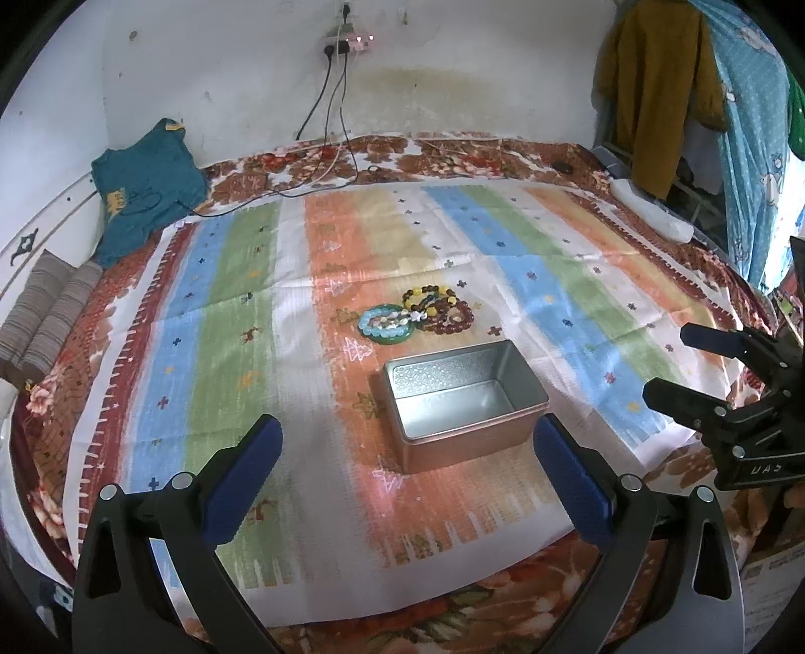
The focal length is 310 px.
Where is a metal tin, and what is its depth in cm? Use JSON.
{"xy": [457, 405], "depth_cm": 33.4}
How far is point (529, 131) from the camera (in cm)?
105.9
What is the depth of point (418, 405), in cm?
33.3
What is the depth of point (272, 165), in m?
0.849
